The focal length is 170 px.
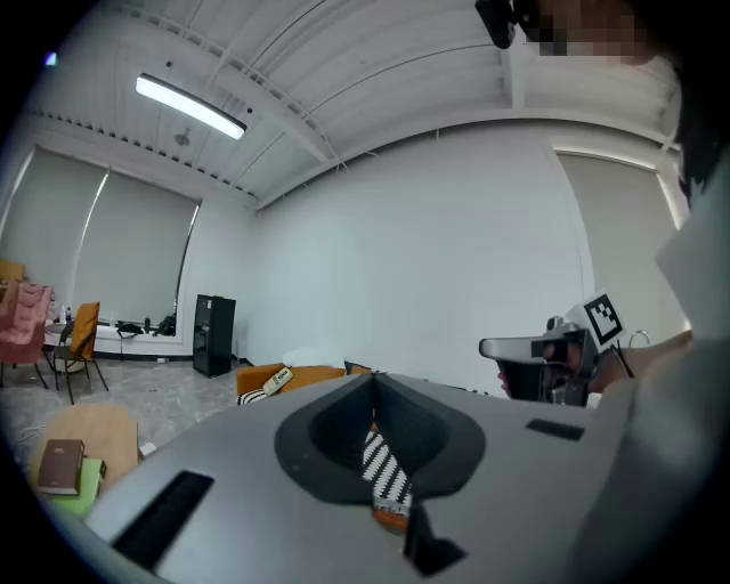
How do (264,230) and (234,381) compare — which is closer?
(234,381)

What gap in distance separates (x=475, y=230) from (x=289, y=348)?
81.41 inches

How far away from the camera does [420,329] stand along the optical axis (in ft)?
3.705

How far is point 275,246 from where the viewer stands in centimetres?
225.0

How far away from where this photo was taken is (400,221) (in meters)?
1.325

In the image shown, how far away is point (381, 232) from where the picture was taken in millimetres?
1403

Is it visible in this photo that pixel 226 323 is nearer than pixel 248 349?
Yes

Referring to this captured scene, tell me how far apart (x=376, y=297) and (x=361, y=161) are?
156.5cm

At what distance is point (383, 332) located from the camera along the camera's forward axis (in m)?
1.258

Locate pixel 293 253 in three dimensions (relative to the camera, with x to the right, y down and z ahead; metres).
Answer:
(-0.901, -0.463, 1.980)

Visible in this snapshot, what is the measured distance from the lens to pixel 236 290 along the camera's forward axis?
99.68 inches

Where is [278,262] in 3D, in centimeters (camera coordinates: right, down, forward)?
(-118.3, -38.4, 213.3)

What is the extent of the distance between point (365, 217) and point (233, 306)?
209.5 centimetres

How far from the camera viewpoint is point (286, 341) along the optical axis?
182.0 cm

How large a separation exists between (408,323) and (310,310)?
3.274 feet

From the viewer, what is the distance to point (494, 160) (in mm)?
976

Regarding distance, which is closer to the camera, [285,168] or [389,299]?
[389,299]
